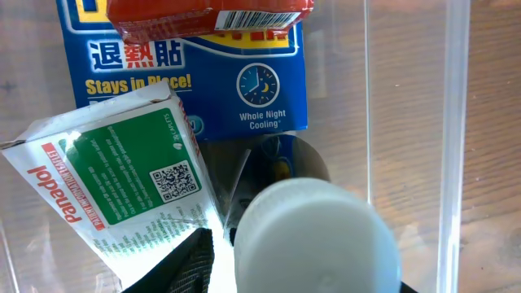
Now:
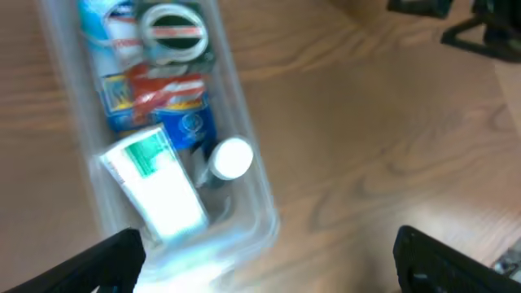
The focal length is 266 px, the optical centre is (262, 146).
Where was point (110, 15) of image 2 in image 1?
out of view
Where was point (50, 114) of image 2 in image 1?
out of view
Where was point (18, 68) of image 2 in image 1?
out of view
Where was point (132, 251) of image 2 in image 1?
on the gripper
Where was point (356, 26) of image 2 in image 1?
out of view
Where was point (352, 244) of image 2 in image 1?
out of view
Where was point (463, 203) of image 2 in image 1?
out of view
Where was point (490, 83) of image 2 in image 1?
out of view
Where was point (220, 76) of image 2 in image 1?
out of view
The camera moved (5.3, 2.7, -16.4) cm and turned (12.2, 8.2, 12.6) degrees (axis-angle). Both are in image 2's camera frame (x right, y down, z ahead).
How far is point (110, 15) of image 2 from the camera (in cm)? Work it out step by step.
Same point in image 1: out of view, so can't triangulate
Estimated depth ≈ 25.3 cm
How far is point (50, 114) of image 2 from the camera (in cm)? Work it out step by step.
Same point in image 1: out of view, so can't triangulate
Estimated depth ≈ 26.8 cm
